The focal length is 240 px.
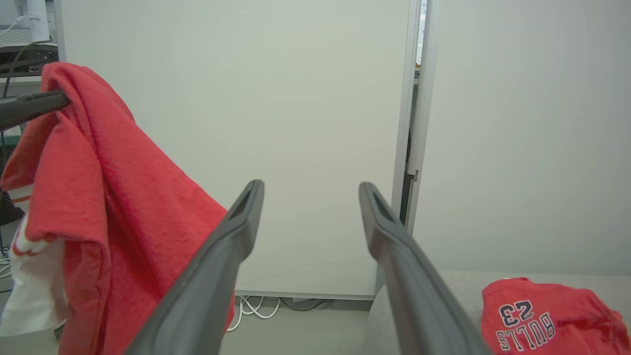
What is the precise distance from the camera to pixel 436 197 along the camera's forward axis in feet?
2.332

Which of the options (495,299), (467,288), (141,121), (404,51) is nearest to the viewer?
(495,299)

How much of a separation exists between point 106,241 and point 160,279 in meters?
0.043

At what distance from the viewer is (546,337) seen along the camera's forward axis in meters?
0.228

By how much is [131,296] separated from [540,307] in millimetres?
395

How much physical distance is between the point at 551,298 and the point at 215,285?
36.5cm

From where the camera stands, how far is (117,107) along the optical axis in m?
0.176

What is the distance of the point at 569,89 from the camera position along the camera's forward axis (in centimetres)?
61.2

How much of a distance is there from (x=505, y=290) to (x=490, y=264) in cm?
57.6

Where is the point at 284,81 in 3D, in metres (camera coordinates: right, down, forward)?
(-0.078, -0.256, 0.650)

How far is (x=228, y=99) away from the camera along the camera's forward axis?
26.27 inches

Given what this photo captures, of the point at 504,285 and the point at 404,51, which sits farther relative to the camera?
the point at 404,51

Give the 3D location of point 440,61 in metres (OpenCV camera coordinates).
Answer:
(0.332, -0.300, 0.619)

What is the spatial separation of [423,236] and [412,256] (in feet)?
2.491

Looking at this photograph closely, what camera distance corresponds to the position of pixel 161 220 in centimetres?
17.2

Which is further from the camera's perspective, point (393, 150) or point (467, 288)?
point (393, 150)

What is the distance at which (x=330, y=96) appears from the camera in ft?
2.151

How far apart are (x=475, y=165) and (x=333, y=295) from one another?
1.952ft

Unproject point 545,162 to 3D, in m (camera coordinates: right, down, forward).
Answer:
(0.667, -0.040, 0.665)

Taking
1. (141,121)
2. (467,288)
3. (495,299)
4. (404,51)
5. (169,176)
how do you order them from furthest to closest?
(141,121) > (404,51) > (467,288) > (495,299) > (169,176)

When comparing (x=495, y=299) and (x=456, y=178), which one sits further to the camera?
(x=456, y=178)

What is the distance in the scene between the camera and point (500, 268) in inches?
29.75

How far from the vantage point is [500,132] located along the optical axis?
2.143ft
